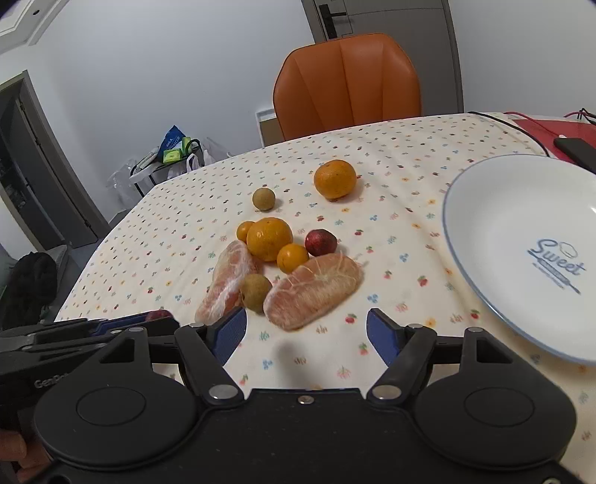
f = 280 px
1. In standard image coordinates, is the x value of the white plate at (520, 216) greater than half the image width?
yes
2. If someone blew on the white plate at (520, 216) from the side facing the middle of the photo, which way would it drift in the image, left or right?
right
